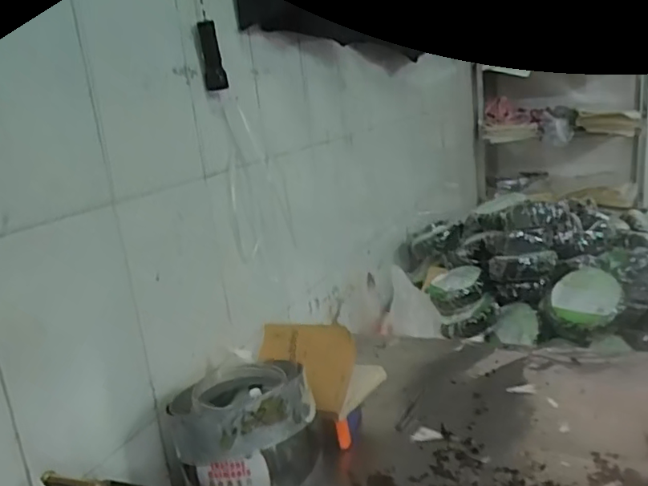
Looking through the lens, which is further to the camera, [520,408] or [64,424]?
[520,408]

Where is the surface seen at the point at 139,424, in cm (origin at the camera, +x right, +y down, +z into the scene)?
(-24.9, 24.4, 77.4)

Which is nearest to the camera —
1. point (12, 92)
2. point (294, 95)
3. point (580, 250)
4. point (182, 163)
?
point (12, 92)

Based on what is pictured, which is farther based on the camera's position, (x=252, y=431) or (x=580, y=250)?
(x=580, y=250)

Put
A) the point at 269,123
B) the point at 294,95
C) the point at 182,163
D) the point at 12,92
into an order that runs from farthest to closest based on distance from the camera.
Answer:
the point at 294,95 → the point at 269,123 → the point at 182,163 → the point at 12,92

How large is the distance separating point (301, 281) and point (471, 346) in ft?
1.214

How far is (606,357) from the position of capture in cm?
106.0

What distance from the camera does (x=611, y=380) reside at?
0.972 m

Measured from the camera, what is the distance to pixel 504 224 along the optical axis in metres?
1.619

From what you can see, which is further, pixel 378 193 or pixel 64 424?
pixel 378 193

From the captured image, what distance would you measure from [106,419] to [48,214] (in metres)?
0.270

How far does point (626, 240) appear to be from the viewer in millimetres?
1633

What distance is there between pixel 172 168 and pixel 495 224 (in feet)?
3.760

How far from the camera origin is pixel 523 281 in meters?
1.510

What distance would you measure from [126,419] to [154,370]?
7.6 centimetres

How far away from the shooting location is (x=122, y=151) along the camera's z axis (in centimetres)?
77.2

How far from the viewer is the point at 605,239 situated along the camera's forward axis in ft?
5.389

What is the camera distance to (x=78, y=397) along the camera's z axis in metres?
0.708

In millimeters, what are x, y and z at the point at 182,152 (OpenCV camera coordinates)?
(-215, -137, 877)

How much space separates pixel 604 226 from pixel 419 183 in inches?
26.97

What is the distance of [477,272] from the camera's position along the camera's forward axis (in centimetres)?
156.6

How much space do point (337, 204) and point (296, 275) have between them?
0.946 feet

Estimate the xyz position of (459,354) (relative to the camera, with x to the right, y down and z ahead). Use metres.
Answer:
(0.269, 0.222, 1.140)
